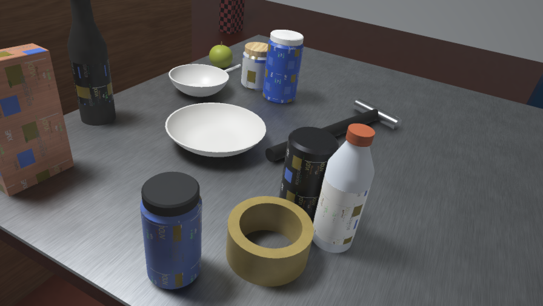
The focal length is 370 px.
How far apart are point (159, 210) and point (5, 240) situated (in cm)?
26.6

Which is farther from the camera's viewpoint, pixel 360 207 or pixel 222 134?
pixel 222 134

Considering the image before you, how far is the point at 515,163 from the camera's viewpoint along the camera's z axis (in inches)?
28.79

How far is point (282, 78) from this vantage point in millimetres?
794

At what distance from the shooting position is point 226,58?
94.4 cm

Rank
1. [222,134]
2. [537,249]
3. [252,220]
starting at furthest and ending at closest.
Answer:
[222,134]
[537,249]
[252,220]

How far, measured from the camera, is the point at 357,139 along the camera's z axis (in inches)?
15.87

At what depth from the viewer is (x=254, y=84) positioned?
86.6 cm

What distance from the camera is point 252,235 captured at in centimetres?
48.9

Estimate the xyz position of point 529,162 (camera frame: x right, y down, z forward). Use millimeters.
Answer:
(516, 19, 740)

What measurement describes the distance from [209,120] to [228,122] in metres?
0.036

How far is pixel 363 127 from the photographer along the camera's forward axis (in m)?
0.417

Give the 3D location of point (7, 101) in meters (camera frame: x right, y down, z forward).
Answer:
(-0.321, -0.063, 0.449)

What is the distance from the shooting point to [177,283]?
39.8cm

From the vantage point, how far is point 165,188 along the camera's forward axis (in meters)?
0.360

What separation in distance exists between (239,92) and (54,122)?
42.8cm

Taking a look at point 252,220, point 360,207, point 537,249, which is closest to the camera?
point 360,207

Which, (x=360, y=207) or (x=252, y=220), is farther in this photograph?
(x=252, y=220)

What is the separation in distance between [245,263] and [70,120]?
46.4cm

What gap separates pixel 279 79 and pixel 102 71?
1.143 feet

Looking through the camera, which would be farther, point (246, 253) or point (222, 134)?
point (222, 134)

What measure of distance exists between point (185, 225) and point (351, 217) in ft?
0.659

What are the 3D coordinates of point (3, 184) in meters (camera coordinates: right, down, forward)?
(-0.354, 0.041, 0.488)
